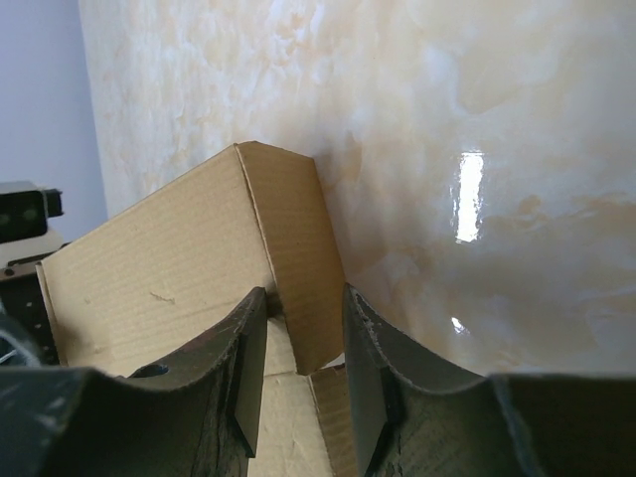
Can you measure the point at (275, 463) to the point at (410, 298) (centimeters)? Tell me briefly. Close to 8.9 cm.
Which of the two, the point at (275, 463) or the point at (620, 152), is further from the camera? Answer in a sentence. The point at (275, 463) lies farther out.
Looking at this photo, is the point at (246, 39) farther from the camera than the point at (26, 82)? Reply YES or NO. NO
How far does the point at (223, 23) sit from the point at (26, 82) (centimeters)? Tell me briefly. Close to 60.7 cm.
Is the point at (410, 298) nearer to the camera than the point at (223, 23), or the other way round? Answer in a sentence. The point at (410, 298) is closest.
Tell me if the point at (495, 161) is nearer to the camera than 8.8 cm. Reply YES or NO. NO
